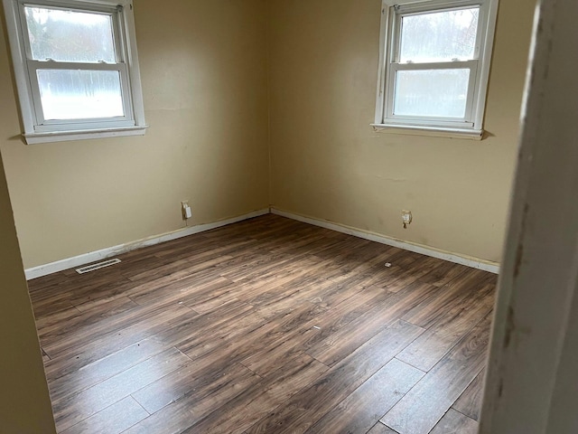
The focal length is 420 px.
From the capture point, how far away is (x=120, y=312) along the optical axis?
2678mm

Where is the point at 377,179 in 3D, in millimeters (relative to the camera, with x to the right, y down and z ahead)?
(784, -330, 3736)

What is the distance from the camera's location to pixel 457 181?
327cm

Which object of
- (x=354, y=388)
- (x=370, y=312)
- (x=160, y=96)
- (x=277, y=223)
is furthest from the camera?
(x=277, y=223)

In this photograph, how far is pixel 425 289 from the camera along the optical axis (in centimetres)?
296

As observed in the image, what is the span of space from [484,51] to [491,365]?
10.0ft

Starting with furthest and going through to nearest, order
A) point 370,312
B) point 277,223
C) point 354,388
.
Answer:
1. point 277,223
2. point 370,312
3. point 354,388

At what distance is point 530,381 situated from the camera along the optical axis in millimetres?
358

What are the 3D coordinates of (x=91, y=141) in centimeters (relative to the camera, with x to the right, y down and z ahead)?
(-153, -58, 328)

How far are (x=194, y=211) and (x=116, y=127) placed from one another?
1.06m

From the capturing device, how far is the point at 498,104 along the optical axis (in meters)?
2.94

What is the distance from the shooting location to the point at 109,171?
11.3 feet

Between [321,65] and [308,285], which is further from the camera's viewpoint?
[321,65]

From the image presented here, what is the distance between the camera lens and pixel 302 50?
13.0ft

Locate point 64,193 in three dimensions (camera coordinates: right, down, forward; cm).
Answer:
(-170, -17, 321)

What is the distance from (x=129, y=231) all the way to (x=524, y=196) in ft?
12.1

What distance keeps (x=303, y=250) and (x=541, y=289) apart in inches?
133

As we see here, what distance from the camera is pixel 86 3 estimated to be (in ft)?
9.98

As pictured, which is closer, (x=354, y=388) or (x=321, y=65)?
(x=354, y=388)

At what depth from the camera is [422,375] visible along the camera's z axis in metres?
2.08

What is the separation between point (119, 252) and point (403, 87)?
107 inches

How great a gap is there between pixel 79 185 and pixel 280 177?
200cm
